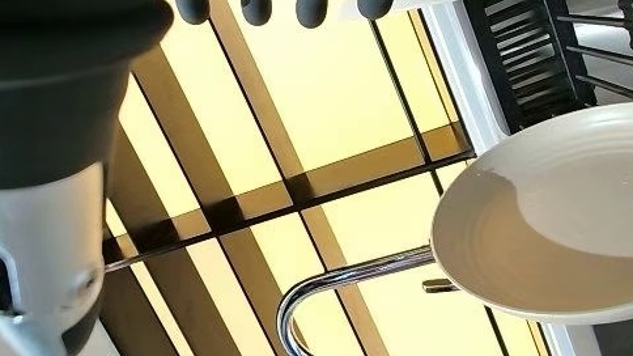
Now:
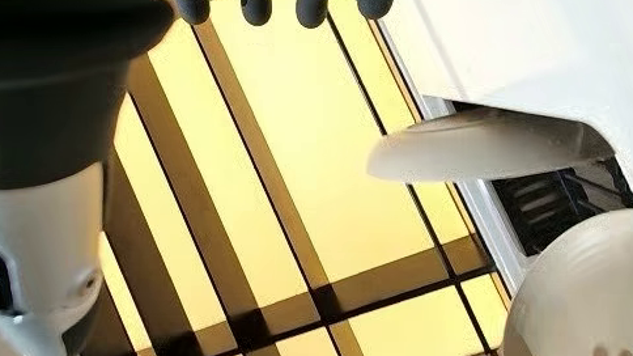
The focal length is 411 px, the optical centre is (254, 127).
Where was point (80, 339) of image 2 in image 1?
on the gripper
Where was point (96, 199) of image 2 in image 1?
on the gripper
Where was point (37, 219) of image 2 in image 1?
on the gripper
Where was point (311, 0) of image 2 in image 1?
on the gripper
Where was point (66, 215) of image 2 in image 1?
on the gripper
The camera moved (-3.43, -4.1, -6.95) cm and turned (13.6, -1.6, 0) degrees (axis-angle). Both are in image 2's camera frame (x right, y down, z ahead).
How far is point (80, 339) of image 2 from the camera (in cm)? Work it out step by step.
In image 1: it moves with the camera, so can't triangulate
Estimated depth ≈ 7.8 cm
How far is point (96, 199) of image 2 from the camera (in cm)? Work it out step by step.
In image 1: it moves with the camera, so can't triangulate
Estimated depth ≈ 6.7 cm
